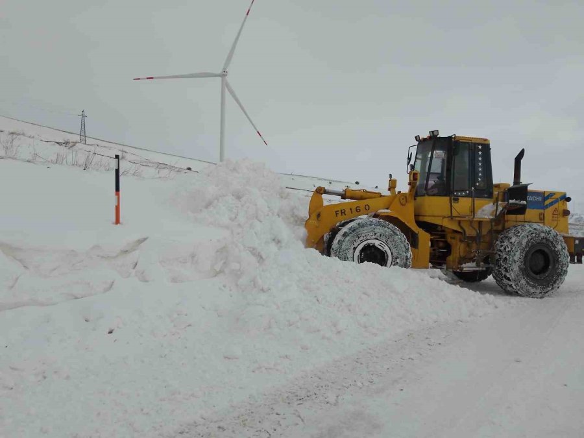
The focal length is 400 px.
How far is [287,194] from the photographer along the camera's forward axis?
8438 mm

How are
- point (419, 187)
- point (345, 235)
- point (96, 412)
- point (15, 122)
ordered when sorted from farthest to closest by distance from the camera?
point (15, 122), point (419, 187), point (345, 235), point (96, 412)

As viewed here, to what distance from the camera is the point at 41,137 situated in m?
18.2

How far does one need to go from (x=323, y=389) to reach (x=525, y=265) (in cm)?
586

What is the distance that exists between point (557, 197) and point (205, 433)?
8940 mm

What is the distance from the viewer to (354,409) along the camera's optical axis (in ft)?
10.2

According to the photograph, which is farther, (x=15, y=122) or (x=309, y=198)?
(x=15, y=122)

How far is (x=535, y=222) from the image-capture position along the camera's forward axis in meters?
8.66

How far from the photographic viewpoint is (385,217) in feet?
25.3

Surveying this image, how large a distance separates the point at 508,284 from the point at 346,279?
3776mm

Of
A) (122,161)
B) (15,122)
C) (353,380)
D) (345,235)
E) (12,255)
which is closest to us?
(353,380)

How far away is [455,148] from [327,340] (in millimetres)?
5273

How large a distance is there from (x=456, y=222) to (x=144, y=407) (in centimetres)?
681

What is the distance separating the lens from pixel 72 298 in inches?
170

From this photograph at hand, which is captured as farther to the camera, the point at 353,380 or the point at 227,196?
the point at 227,196

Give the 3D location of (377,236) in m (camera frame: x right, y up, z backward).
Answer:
(1.48, -0.30, -7.00)

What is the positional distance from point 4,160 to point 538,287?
9.75m

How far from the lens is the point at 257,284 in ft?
16.8

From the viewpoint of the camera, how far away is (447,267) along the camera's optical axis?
8109mm

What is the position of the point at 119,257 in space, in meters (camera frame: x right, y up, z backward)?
(-2.09, -0.46, -4.87)

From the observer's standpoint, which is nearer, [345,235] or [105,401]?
[105,401]

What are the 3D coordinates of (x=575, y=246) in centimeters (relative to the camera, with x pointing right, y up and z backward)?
(615, -59, -877)

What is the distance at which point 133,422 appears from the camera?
113 inches
